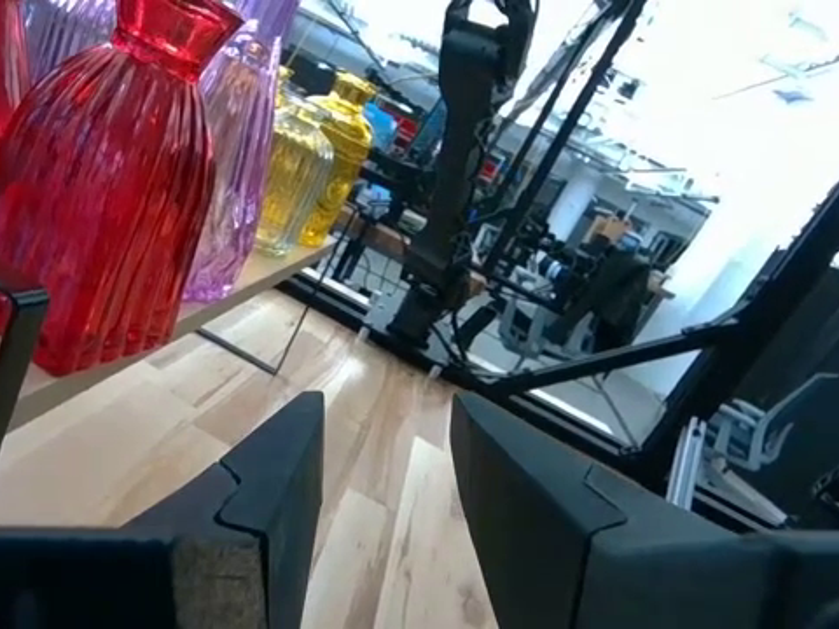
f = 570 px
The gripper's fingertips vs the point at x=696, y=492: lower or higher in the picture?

Higher.

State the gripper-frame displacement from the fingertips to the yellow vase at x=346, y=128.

1.0 centimeters left, 4.6 centimeters up, 32.0 centimeters forward.

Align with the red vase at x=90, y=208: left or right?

Left.

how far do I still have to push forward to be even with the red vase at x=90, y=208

6.0 centimeters.

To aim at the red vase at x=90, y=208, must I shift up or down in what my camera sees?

Up.

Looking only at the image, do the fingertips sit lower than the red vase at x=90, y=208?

Yes.

